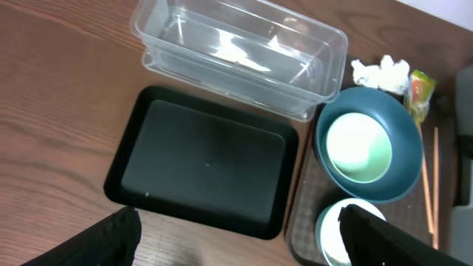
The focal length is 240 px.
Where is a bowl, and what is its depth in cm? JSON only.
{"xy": [365, 100], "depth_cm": 45.3}
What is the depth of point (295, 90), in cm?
35.4
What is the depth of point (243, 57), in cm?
45.8
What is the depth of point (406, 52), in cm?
52.8
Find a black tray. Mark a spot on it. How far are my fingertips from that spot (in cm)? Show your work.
Where the fingertips would meet: at (235, 218), depth ≈ 9.5 cm
Black tray: at (202, 167), depth ≈ 39.8 cm
Forward = object depth − fingertip depth = 39.8 − 9.5 = 30.3 cm
Right of the fingertips ≈ -5.8 cm
Down from the fingertips ≈ 2.3 cm
Total distance = √(forward² + right² + down²) = √(30.3² + (-5.8)² + 2.3²) = 30.9 cm
